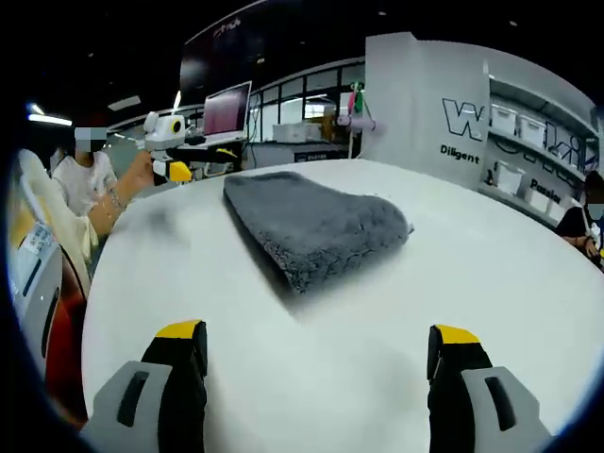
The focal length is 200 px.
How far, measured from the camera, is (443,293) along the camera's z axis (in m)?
0.18

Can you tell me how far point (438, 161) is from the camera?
2024mm

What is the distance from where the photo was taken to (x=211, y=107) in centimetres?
72.9

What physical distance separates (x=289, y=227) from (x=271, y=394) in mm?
166

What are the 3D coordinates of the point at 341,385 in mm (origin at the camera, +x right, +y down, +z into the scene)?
(19, 101, 105)

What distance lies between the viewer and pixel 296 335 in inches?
5.65

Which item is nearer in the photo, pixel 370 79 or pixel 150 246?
pixel 150 246

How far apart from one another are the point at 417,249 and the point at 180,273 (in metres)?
0.31

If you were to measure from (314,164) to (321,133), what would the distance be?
2.11m

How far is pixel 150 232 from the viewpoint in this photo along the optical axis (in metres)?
0.28

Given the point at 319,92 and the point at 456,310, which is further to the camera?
the point at 319,92

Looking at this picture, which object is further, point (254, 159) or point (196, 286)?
point (254, 159)

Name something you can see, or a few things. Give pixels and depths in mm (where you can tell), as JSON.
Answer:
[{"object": "grey towel", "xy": [311, 226], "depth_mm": 223}, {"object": "white bench", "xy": [491, 274]}]

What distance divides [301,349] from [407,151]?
105.38 inches

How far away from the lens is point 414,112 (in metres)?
1.93

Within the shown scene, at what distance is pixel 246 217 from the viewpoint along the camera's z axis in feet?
0.84

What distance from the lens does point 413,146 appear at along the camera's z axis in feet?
7.00

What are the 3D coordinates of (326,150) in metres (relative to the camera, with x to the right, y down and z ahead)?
(0.162, -1.070, 2.365)
